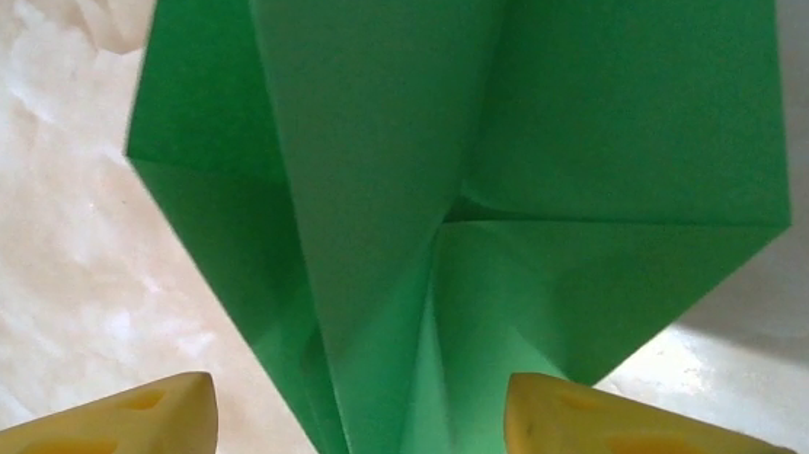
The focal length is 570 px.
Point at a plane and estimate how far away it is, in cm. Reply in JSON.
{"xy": [475, 121], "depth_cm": 9.5}
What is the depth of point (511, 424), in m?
0.09
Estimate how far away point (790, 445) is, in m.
0.10
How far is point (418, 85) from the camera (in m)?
0.07
